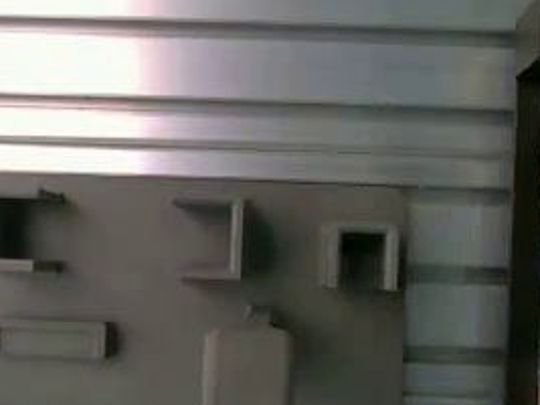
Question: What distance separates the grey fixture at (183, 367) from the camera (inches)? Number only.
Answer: 15.5

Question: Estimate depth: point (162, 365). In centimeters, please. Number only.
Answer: 39.3

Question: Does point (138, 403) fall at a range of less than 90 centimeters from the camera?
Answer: yes

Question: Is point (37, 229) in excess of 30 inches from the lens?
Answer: no

